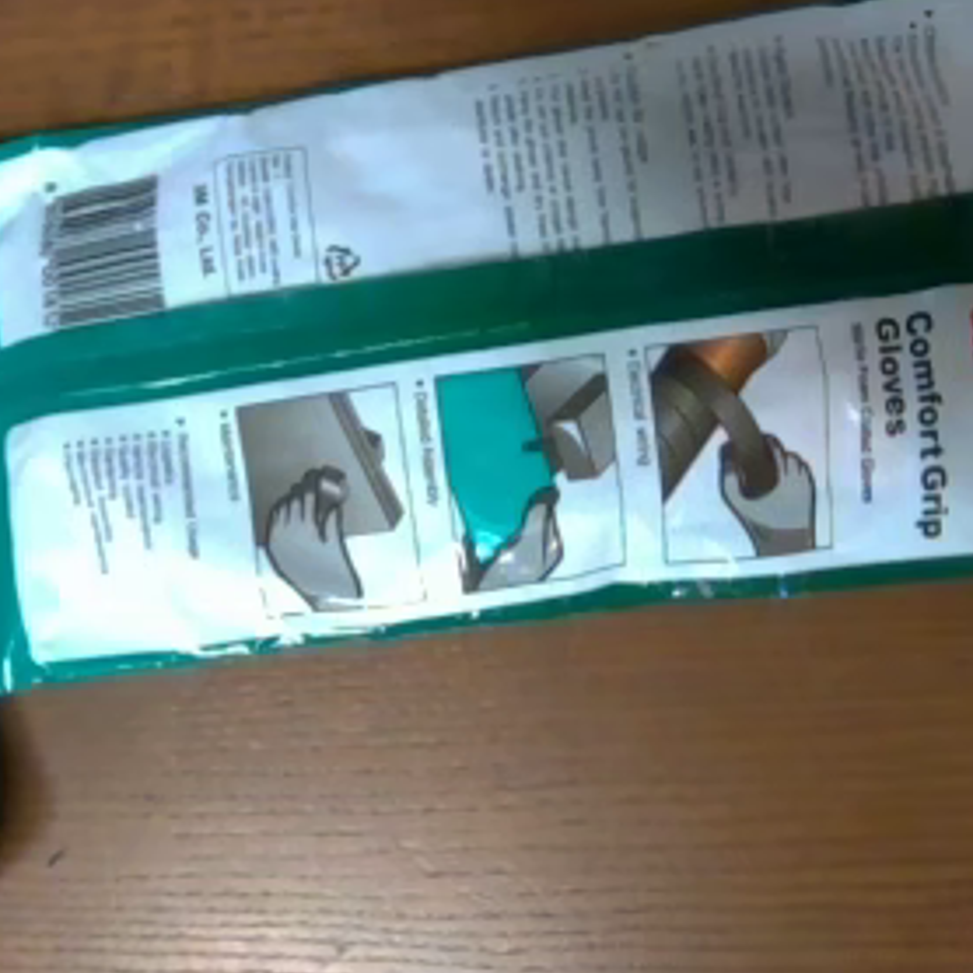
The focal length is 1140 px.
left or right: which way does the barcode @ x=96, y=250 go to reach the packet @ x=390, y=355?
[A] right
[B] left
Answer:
A
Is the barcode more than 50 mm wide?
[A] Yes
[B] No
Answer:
B
